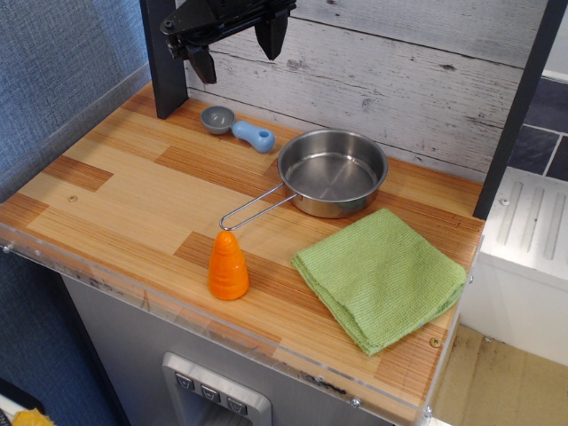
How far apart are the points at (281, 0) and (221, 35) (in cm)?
5.1
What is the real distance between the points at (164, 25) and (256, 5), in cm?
6.5
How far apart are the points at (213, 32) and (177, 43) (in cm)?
2.7
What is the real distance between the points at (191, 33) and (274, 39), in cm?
6.8
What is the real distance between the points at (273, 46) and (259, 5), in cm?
4.8
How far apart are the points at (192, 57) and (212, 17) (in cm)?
3.2
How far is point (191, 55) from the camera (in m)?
0.386
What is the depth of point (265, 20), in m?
0.406
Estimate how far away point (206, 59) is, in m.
0.397
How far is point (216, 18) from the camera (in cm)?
37.1
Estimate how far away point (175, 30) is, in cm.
37.1
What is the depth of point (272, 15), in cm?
39.7
